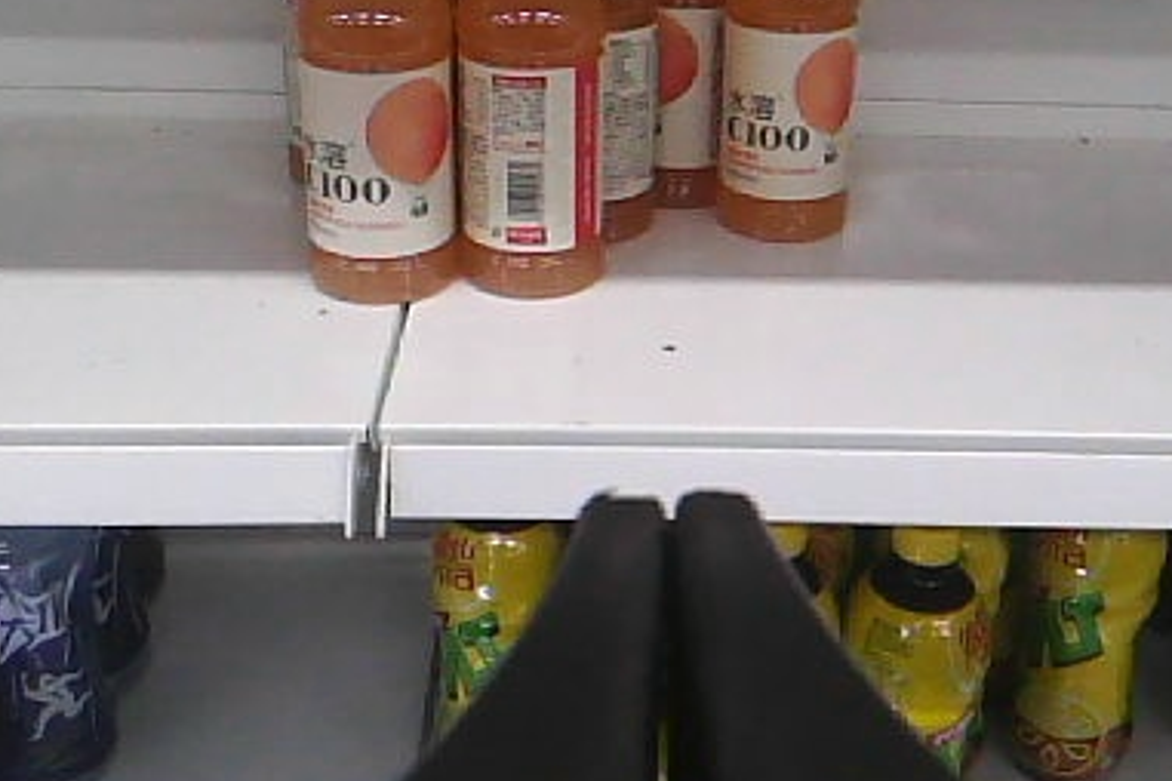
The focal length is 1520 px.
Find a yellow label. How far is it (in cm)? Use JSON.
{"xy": [1093, 579], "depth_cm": 75.8}
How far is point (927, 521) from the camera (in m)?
0.571
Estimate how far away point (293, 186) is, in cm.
77.1
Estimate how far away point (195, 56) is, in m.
0.847
